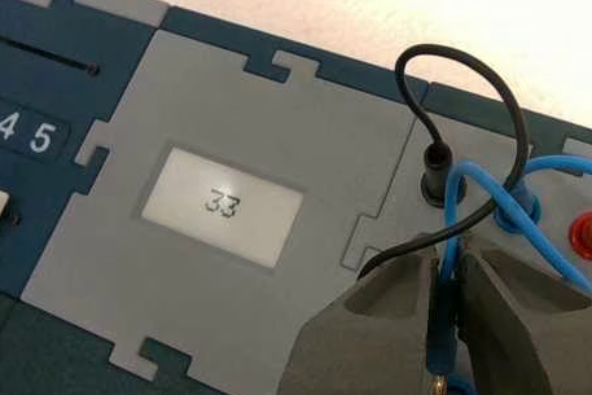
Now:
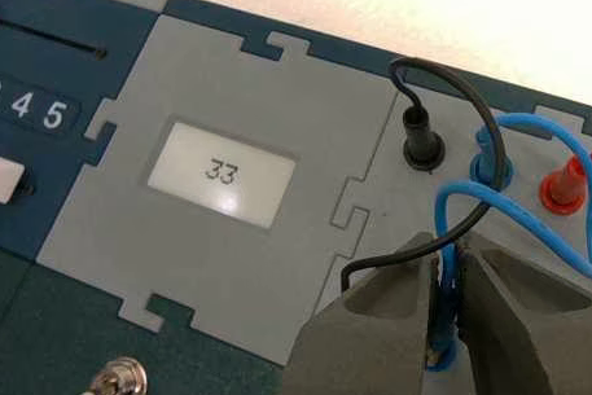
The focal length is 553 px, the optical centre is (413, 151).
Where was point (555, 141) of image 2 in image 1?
[586, 178]
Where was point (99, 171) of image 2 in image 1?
[89, 201]
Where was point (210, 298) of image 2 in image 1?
[209, 346]
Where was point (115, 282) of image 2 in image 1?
[106, 325]
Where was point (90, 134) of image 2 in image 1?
[80, 159]
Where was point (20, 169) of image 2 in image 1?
[3, 198]
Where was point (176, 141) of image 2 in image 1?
[173, 169]
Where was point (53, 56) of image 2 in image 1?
[42, 73]
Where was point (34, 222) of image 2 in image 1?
[18, 256]
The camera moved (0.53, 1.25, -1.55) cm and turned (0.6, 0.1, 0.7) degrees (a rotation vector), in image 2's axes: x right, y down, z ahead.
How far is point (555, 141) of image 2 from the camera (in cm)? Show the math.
Same point in image 1: (586, 178)
Lens distortion: small
With the camera's turn undone = (586, 178) rotated by (-0.6, -0.1, -0.7) degrees = (585, 182)
Disparity in y = 182 - 141 = 41 px
Pixels from centre = 182 - 151 = 31 px
Depth = (focal length * move down - pixels from centre * move ahead) / disparity = (553 * 1.25 - 31 * (-1.55)) / 41 = (691.25 - (-48.05)) / 41 = 739.3 / 41 = 18.0 cm
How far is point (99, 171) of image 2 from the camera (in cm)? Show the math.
Same point in image 1: (89, 201)
Lens distortion: small
With the camera's turn undone = (89, 201) rotated by (-0.6, -0.1, -0.7) degrees = (88, 211)
Disparity in y = 211 - 171 = 40 px
Pixels from centre = 211 - 151 = 60 px
Depth = (focal length * move down - pixels from centre * move ahead) / disparity = (553 * 1.25 - 60 * (-1.55)) / 40 = (691.25 - (-93)) / 40 = 784.25 / 40 = 19.6 cm
